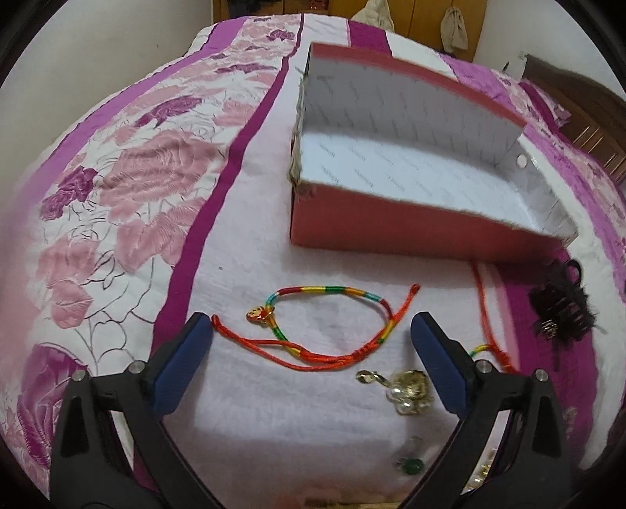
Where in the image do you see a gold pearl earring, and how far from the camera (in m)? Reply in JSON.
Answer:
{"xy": [409, 390], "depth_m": 0.094}

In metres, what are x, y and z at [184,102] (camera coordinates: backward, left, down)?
(-0.235, 0.159, -0.187)

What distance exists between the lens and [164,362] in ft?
0.216

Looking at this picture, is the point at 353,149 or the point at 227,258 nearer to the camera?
the point at 227,258

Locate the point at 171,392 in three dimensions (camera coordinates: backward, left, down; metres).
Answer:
(-0.063, 0.048, 0.050)

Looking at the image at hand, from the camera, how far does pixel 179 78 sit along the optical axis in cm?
33.8

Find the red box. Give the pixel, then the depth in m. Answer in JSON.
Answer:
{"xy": [391, 223], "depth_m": 0.114}

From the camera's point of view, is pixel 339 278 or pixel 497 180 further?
pixel 497 180

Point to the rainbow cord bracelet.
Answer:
(333, 313)

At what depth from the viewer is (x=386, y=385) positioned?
96 millimetres

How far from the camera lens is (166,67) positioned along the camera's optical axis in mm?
478

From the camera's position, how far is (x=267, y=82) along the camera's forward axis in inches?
11.30

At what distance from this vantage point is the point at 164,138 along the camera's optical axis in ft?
0.618

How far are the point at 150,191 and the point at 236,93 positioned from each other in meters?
0.181

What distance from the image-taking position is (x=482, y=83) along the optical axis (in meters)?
0.679

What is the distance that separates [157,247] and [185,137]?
12.2 cm

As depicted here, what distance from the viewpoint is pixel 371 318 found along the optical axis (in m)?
0.116

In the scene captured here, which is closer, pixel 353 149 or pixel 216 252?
pixel 216 252

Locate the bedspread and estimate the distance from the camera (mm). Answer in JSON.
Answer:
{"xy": [129, 188], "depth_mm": 157}

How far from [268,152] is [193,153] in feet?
0.222

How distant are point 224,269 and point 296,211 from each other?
51 mm

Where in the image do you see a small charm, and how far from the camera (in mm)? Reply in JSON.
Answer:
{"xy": [256, 314], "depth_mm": 112}
